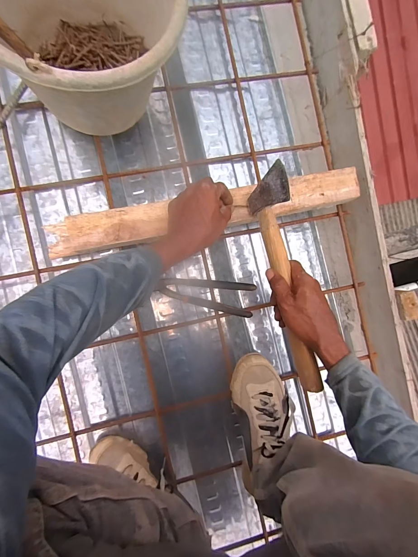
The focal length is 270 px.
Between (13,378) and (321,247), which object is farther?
(321,247)

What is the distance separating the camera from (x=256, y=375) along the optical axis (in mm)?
491

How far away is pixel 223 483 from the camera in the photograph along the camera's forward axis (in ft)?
1.892

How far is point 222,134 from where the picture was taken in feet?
1.783

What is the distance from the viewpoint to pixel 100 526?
9.59 inches

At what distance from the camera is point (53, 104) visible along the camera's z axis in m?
0.417

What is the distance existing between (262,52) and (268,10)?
107 millimetres

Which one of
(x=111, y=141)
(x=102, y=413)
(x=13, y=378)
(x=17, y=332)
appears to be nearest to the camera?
(x=13, y=378)

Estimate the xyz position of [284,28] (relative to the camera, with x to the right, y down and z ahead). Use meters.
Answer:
(0.176, -0.583, 0.633)

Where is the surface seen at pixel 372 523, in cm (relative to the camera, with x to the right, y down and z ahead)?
(10.6, 15.9, 17.6)

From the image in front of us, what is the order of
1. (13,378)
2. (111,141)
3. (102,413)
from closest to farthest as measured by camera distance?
(13,378) < (102,413) < (111,141)

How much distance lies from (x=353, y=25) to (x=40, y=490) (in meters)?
0.822

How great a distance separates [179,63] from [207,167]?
0.219 m

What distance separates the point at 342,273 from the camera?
62.0 centimetres

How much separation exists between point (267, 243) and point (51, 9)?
0.512 meters

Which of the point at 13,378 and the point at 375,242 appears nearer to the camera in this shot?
the point at 13,378

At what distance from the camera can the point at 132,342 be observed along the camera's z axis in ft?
1.674

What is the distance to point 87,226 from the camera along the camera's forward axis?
45.4 cm

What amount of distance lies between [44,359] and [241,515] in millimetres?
597

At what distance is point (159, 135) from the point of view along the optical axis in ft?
1.906

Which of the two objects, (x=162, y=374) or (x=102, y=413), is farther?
(x=162, y=374)

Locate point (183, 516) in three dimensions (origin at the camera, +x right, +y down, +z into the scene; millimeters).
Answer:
(-37, 349, 397)

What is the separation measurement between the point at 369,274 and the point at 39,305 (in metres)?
0.591
